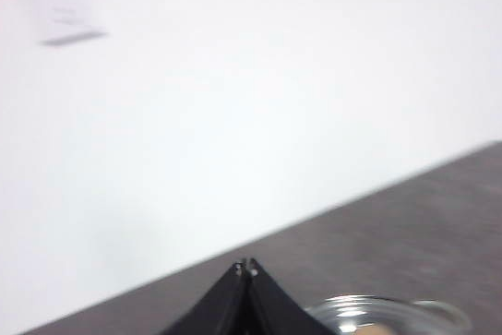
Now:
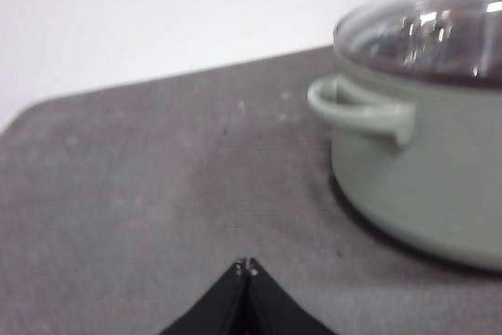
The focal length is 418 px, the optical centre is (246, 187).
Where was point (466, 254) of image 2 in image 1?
out of view
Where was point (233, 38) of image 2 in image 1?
[127, 269]
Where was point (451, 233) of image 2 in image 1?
out of view
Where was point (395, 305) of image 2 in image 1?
out of view
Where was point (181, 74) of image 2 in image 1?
[81, 312]
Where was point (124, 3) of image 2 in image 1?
[17, 271]
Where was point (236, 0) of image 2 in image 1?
[125, 241]
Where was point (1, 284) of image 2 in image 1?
out of view
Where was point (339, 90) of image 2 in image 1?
out of view
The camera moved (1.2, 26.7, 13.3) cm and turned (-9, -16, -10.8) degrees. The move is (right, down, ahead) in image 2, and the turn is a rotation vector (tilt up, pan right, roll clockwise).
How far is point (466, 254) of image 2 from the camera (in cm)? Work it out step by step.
In image 1: out of view, so can't triangulate
Estimated depth ≈ 25.9 cm
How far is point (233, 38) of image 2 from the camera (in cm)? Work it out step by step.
In image 1: (127, 269)
Lens distortion: small
Corrected for the turn = (127, 269) rotated by (9, 16, 10.8) degrees = (241, 189)
Disparity in y = 189 - 38 = 151 px
Pixels from centre = 189 - 187 = 2 px
Depth = (focal length × move down - pixels from centre × move ahead) / disparity = (418 × 26.7 - 2 × 13.3) / 151 = (11160.6 - 26.6) / 151 = 11134 / 151 = 73.7 cm
